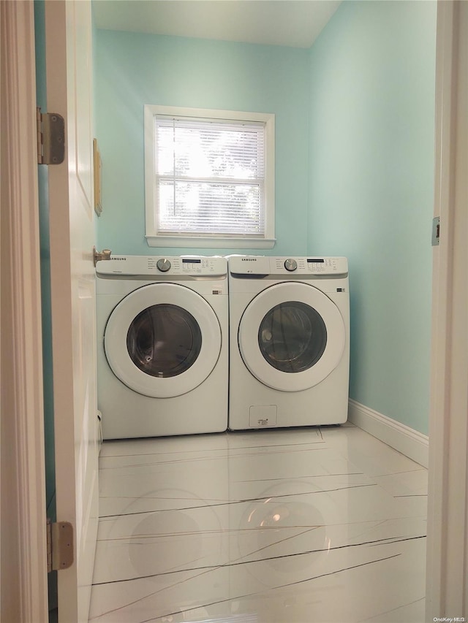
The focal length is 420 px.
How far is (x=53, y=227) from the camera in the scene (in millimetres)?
728

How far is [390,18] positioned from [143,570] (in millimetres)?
2429

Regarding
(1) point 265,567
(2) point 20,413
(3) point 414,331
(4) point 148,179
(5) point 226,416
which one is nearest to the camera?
(2) point 20,413

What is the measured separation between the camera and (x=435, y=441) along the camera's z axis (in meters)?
0.81

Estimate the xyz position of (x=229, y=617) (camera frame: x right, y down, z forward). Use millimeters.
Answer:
(-9, 674, 933)

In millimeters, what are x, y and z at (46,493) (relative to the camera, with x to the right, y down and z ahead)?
(-359, 349, 812)

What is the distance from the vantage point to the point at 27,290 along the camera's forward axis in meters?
0.71

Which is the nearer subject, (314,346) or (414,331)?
(414,331)

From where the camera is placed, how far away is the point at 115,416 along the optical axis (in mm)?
2051

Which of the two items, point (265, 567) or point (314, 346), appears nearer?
point (265, 567)

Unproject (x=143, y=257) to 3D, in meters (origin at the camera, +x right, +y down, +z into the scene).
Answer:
(-0.44, -0.27, 2.08)

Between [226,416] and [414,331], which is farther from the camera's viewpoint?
[226,416]

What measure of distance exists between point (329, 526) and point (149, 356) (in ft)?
3.76

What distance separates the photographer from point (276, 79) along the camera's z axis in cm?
308

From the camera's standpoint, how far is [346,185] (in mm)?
2486

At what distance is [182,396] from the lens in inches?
82.5

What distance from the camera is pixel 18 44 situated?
0.68m

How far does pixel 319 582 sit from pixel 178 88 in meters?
2.97

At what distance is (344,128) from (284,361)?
143 cm

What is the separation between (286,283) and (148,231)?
124cm

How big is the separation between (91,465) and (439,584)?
83 centimetres

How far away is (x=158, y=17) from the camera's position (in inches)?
106

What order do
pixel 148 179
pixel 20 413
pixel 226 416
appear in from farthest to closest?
1. pixel 148 179
2. pixel 226 416
3. pixel 20 413
